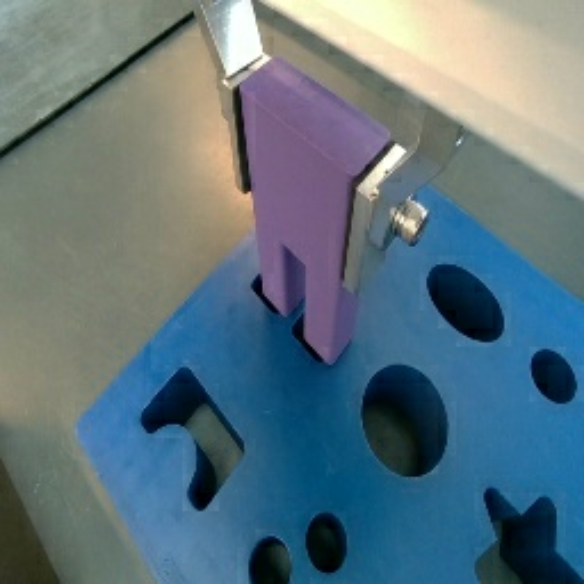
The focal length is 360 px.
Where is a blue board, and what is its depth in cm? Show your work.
Pixel: (480, 354)
Edges: (110, 386), (576, 386)
Apparent span = 576 - 110 = 466 px
Actual span ≈ 24.4 cm
Depth = focal length × actual span / apparent span = 360 × 24.4 / 466 = 18.8 cm
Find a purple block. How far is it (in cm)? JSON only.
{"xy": [306, 147], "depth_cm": 11.1}
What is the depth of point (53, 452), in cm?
22.3
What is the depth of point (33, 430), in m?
0.23
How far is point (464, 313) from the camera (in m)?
0.23
